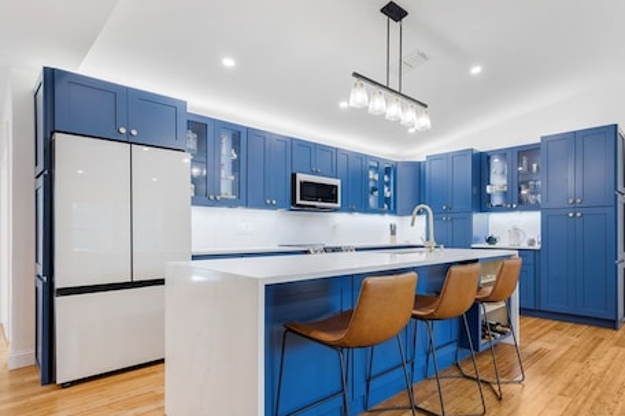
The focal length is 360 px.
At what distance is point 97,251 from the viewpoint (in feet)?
9.60

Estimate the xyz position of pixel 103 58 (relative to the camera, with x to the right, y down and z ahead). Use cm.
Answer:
(-168, -121, 339)

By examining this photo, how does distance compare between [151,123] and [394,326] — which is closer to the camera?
[394,326]

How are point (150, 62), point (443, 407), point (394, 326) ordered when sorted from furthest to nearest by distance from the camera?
1. point (150, 62)
2. point (443, 407)
3. point (394, 326)

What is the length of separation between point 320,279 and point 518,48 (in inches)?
127

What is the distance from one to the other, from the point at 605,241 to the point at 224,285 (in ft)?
13.9

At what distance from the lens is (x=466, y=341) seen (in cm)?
280

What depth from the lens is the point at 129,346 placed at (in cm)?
298

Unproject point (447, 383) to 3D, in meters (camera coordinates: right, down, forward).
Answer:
(0.98, 1.27, 2.42)

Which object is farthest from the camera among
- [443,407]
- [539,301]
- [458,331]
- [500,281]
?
[539,301]

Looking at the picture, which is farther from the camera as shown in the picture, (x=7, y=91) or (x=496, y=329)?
(x=7, y=91)

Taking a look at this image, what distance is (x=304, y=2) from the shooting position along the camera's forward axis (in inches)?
113

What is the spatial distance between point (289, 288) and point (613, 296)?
3.90 m

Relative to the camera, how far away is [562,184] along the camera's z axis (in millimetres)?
4142

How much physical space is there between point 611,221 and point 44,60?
218 inches

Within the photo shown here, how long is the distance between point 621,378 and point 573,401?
2.27 feet

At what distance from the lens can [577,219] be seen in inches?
156

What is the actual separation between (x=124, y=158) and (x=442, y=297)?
259 centimetres

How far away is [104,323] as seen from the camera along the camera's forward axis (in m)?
2.91

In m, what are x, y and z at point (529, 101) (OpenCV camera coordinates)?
(2.97, -1.44, 4.71)

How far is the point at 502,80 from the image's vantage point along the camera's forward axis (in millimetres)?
4112

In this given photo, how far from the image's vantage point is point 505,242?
5156 millimetres

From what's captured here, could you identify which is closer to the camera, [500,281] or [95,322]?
[500,281]
